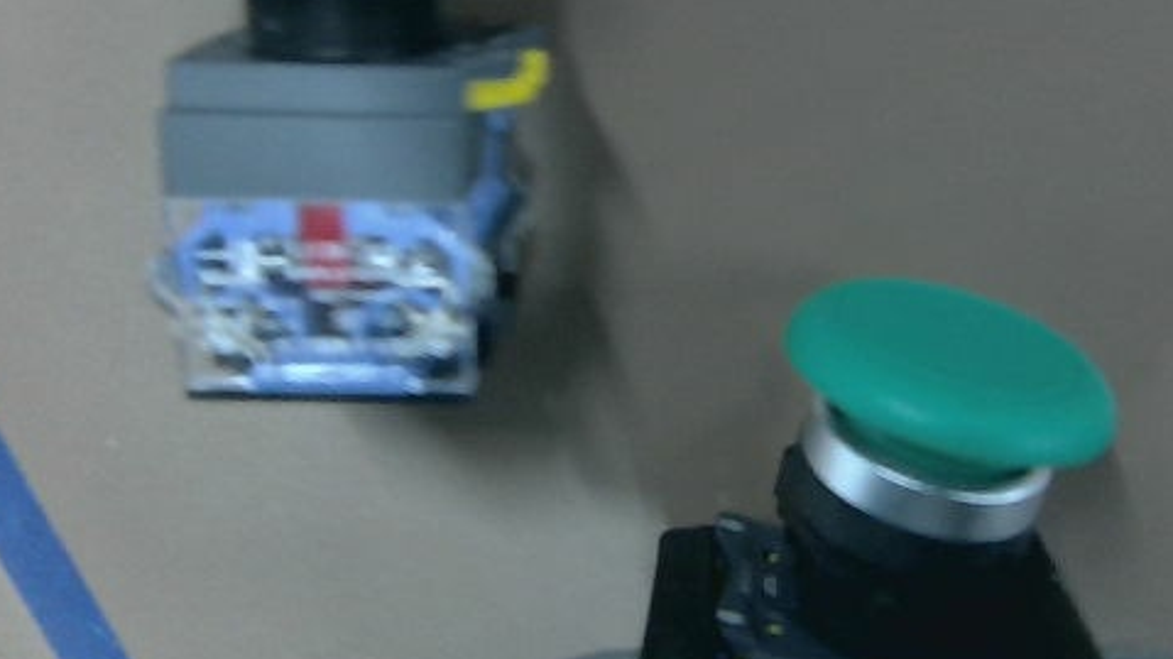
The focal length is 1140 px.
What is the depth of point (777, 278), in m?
0.16
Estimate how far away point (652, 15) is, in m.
0.15
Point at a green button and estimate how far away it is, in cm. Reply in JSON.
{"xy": [944, 383], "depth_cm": 12.2}
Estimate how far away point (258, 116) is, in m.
0.12
